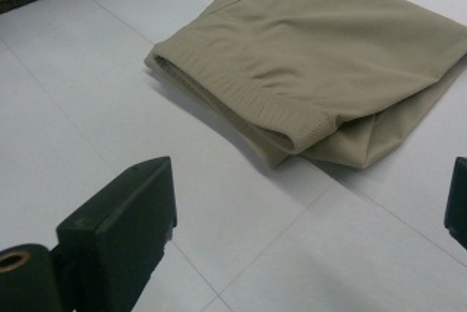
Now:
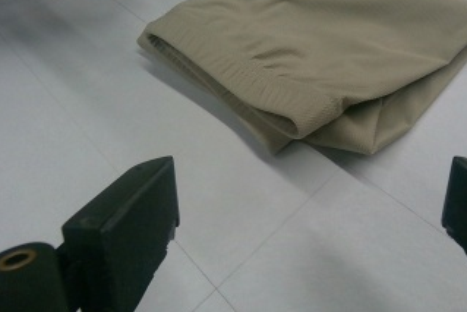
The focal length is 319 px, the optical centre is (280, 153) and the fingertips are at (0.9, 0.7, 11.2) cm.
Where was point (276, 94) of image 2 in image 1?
[274, 111]
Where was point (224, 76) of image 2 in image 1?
[226, 95]
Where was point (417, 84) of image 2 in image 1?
[408, 101]
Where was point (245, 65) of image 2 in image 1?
[245, 84]
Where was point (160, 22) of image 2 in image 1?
[166, 44]
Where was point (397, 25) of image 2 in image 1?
[389, 45]
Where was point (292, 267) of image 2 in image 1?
[289, 274]
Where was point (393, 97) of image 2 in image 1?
[385, 113]
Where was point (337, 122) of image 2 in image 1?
[332, 137]
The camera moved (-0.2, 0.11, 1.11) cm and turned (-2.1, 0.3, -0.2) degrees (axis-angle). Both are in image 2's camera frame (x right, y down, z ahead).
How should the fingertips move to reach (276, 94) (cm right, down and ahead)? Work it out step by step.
Match in image 1: (274, 111)
Lens distortion: small
Corrected for the turn = (274, 111) rotated by (2.1, -0.3, 0.2) degrees = (272, 99)
Shift in y = 99 − 94 = 5 px, too small to triangulate
Depth ≈ 16.8 cm
Right of the camera = (x − centre x) × depth / focal length = (276 − 280) × 16.8 / 319 = -0.2 cm
Down from the camera = (y − centre y) × depth / focal length = (94 − 153) × 16.8 / 319 = -3.1 cm
From the fingertips = (right, down, depth) − fingertips = (-0.2, -3.1, 16.8) − (0.9, 0.7, 11.2) = (-1.1, -3.8, 5.6) cm
Would the fingertips close on that exact spot? no
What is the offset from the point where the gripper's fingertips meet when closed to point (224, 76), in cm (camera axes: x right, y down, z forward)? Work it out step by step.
Match in image 1: (226, 95)
Lens distortion: small
Corrected for the turn = (226, 95) rotated by (2.1, -0.3, 0.2) degrees = (224, 83)
Shift in y = 83 − 76 = 7 px, too small to triangulate
Depth ≈ 18.2 cm
Right of the camera = (x − centre x) × depth / focal length = (224 − 280) × 18.2 / 319 = -3.2 cm
Down from the camera = (y − centre y) × depth / focal length = (76 − 153) × 18.2 / 319 = -4.4 cm
From the fingertips = (right, down, depth) − fingertips = (-3.2, -4.4, 18.2) − (0.9, 0.7, 11.2) = (-4.1, -5.1, 7.0) cm
Would the fingertips close on that exact spot? no
